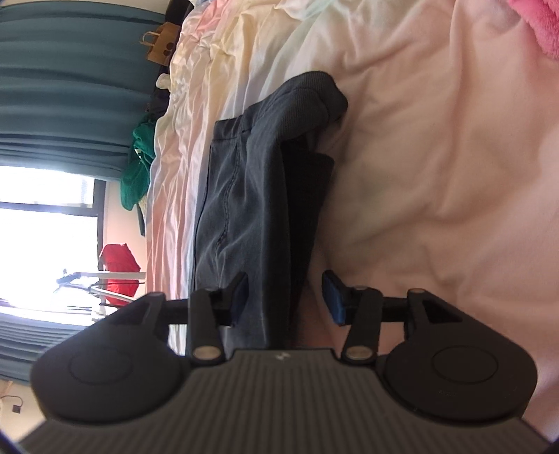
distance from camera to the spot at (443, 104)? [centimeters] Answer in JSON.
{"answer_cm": 10.6}
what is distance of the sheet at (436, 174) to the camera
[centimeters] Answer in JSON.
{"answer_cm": 11.1}
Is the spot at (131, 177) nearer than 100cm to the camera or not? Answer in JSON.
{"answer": false}
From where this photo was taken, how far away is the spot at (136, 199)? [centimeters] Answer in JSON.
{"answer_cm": 150.1}
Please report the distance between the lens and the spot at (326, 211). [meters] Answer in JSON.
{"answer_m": 0.169}
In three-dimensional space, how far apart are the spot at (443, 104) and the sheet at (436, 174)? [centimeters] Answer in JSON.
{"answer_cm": 3.8}
